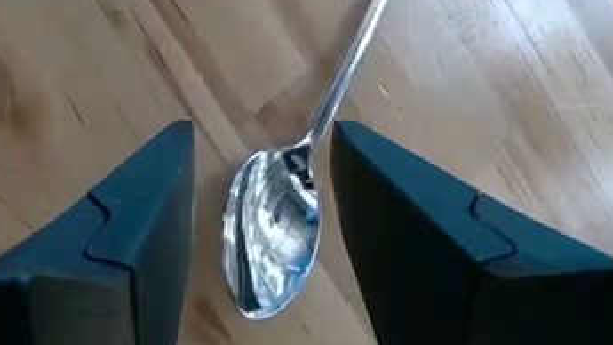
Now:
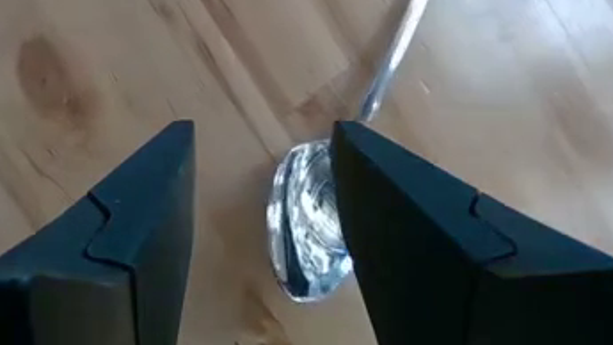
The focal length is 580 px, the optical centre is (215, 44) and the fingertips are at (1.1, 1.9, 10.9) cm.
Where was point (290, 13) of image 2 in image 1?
[247, 16]
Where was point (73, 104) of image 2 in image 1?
[16, 113]
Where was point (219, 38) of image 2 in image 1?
[172, 43]
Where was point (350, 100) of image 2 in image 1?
[308, 105]
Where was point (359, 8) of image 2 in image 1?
[319, 9]
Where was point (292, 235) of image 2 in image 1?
[246, 254]
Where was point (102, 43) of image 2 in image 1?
[48, 50]
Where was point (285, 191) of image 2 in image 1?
[240, 205]
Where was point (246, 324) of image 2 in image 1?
[197, 339]
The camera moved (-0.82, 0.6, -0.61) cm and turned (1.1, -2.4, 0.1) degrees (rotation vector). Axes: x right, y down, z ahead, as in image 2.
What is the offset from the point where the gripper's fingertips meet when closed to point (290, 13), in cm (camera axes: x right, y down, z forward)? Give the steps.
In image 1: (247, 16)
Lens distortion: small
Without the rotation = (247, 16) rotated by (-1.1, 2.4, -0.1) degrees = (271, 27)
Disparity in x = 271 - 290 = -19 px
Pixels from centre = 271 - 215 = 56 px
Depth = (focal length * move right - pixels from centre * move ahead) / disparity = (580 * (-0.82) - 56 * (-0.61)) / (-19) = (-475.6 - (-34.16)) / (-19) = -441.44 / (-19) = 23.2 cm
Right of the camera = (x - centre x) * depth / focal length = (290 - 215) * 23.2 / 580 = 3.0 cm
Down from the camera = (y - centre y) * depth / focal length = (13 - 44) * 23.2 / 580 = -1.2 cm
Offset = (right, down, depth) - fingertips = (3.0, -1.2, 23.2) - (1.1, 1.9, 10.9) = (1.9, -3.1, 12.3) cm
Between the fingers? no
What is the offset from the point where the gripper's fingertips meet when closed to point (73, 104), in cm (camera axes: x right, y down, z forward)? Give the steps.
In image 1: (16, 113)
Lens distortion: small
Without the rotation = (16, 113) rotated by (-1.1, 2.4, -0.1) degrees = (42, 124)
Disparity in x = 42 - 73 = -31 px
Pixels from centre = 42 - 215 = -173 px
Depth = (focal length * move right - pixels from centre * move ahead) / disparity = (580 * (-0.82) - (-173) * (-0.61)) / (-31) = (-475.6 - 105.53) / (-31) = -581.13 / (-31) = 18.7 cm
Right of the camera = (x - centre x) * depth / focal length = (73 - 215) * 18.7 / 580 = -4.6 cm
Down from the camera = (y - centre y) * depth / focal length = (104 - 44) * 18.7 / 580 = 1.9 cm
Offset = (right, down, depth) - fingertips = (-4.6, 1.9, 18.7) - (1.1, 1.9, 10.9) = (-5.7, 0.0, 7.8) cm
Between the fingers? no
